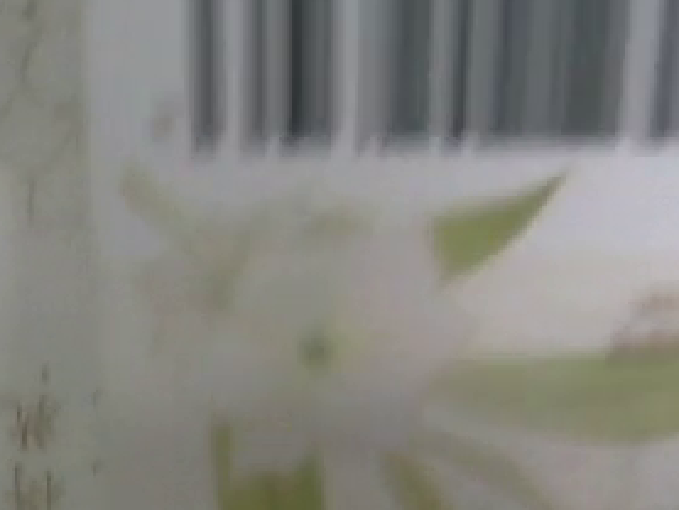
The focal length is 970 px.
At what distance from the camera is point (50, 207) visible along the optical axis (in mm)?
86

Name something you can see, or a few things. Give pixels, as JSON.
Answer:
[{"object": "labelled bottle", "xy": [508, 342]}]

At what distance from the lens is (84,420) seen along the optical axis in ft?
0.292

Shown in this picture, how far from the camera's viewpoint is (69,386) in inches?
3.48

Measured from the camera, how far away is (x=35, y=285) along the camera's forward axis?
0.285ft

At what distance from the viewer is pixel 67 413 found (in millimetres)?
89
